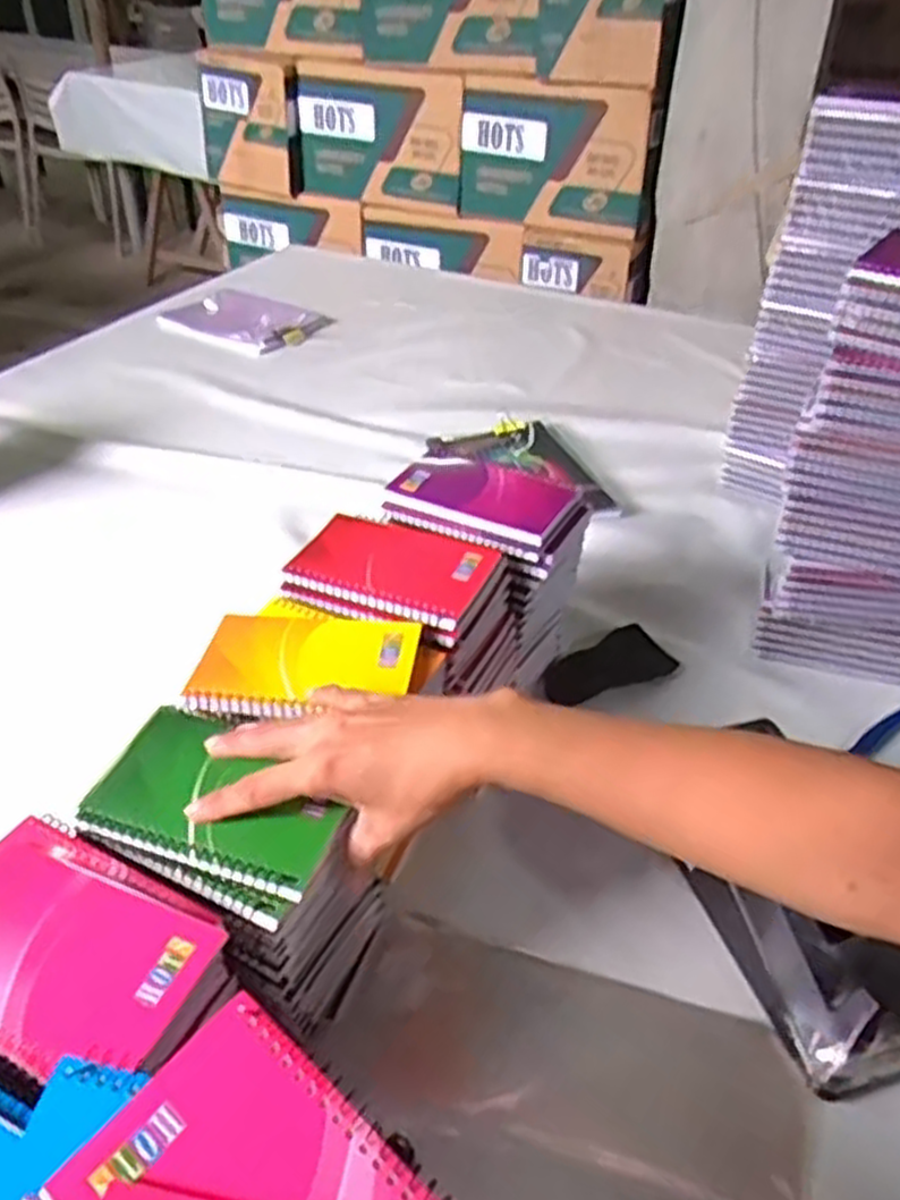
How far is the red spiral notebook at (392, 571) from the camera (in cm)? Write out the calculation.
Edges: (306, 543), (484, 596)
Physical span ≈ 12.9 cm
Apparent span = sqrt((484 - 306)^2 + (596 - 543)^2) = 186 px
Focal length ≈ 880 px
Distance = focal length * physical span / apparent span = 880 * 12.9 / 186 = 61.0 cm
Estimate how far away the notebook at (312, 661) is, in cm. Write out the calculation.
Edges: (195, 667), (414, 665)
Physical span ≈ 13.3 cm
Apparent span = sqrt((414 - 195)^2 + (667 - 665)^2) = 219 px
Distance = focal length * physical span / apparent span = 880 * 13.3 / 219 = 53.4 cm
